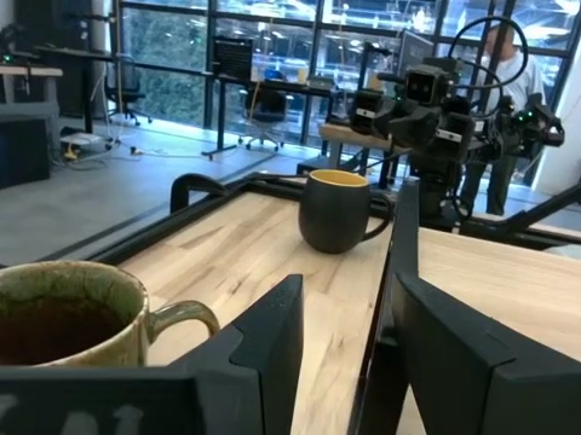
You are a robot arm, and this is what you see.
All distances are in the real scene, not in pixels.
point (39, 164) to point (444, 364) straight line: 4.27m
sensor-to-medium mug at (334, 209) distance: 0.57m
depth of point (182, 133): 5.42m
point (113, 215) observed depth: 3.16m
